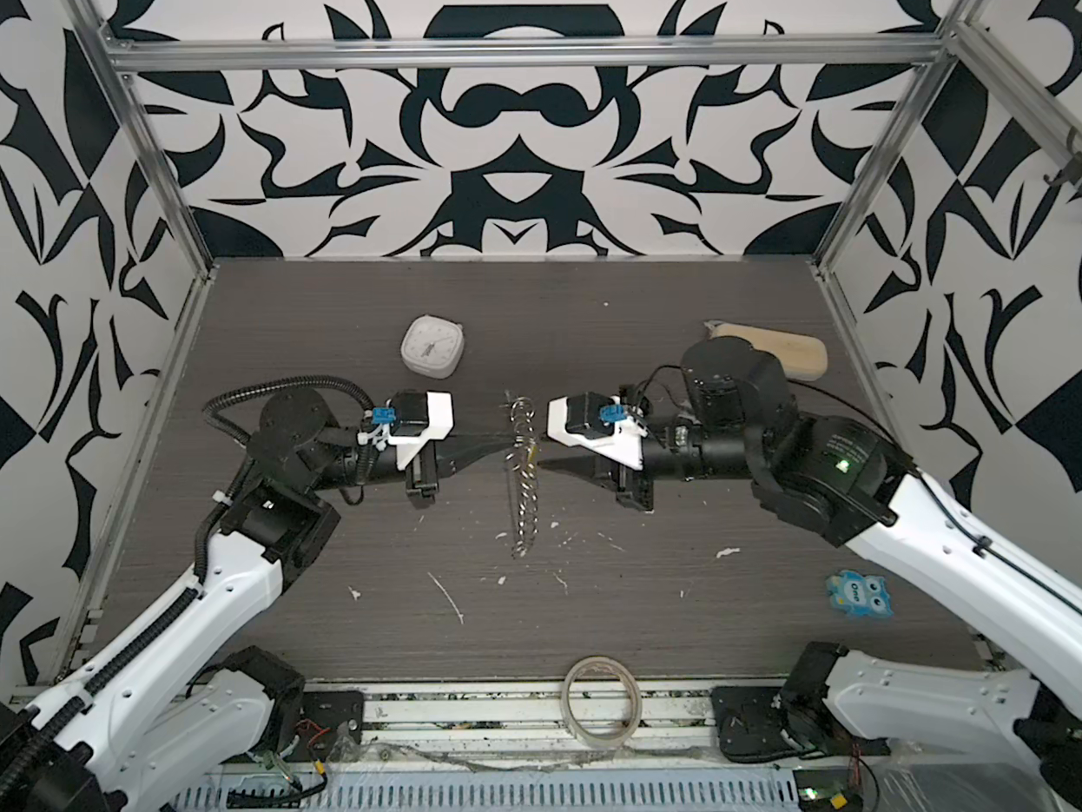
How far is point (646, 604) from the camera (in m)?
0.850
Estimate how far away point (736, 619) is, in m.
0.838
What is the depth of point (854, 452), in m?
0.472
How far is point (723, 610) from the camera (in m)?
0.846
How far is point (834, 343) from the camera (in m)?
1.135
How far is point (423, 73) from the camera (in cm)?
99.1
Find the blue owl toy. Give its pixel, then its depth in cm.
(868, 597), 83.3 cm
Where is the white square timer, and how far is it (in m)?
(432, 346), 1.064 m
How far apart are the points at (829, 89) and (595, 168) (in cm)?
37.4
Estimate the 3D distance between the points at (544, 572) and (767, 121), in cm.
77.7
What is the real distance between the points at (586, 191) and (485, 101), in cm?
25.3
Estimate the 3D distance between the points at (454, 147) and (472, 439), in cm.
63.0
